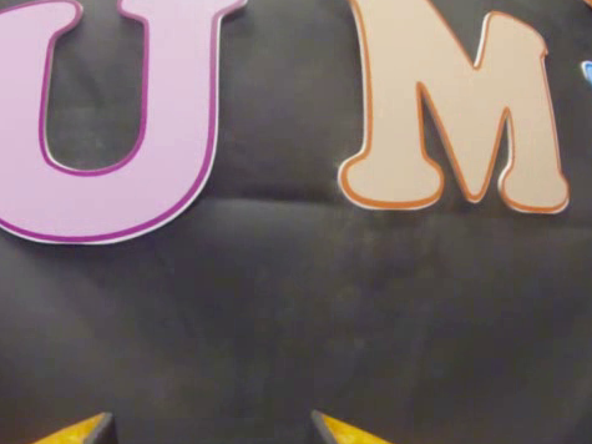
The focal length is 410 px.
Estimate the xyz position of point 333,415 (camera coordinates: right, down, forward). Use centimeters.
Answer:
(4.4, 21.4, 35.7)

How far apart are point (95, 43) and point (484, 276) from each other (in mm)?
467

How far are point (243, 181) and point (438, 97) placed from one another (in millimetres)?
217

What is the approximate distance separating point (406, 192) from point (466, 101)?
13.8cm

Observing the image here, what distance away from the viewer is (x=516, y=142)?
0.401 metres

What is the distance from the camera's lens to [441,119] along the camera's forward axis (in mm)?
375

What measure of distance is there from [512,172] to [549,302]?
0.587 feet

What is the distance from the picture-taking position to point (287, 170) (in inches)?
13.83

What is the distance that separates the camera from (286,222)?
13.77 inches

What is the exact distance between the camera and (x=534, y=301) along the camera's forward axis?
40.8cm

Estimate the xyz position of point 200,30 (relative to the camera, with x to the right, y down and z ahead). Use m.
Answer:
(-0.080, -0.210, 0.339)

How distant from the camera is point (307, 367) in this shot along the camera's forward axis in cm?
35.1

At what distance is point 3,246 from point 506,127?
527 mm

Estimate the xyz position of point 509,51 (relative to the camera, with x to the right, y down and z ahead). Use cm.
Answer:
(27.0, -24.2, 40.8)

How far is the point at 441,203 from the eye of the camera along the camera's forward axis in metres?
0.380

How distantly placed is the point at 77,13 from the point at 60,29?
0.027 m

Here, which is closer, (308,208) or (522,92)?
(308,208)

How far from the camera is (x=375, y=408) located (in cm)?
36.5

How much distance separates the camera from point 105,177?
12.65 inches

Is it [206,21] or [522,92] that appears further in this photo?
[522,92]

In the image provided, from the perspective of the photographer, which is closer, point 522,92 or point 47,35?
point 47,35
